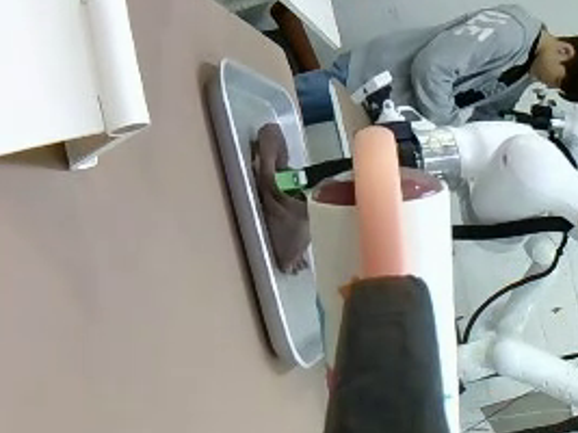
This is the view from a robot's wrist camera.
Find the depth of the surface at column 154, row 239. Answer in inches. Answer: Roughly 25.6 in.
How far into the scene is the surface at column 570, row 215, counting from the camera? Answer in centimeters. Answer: Around 85.1 cm.
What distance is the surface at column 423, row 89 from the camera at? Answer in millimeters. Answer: 2429 mm.
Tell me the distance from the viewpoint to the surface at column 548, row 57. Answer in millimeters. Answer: The camera is 2425 mm from the surface at column 548, row 57.
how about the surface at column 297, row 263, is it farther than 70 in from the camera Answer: no
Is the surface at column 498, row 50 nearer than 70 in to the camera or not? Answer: no
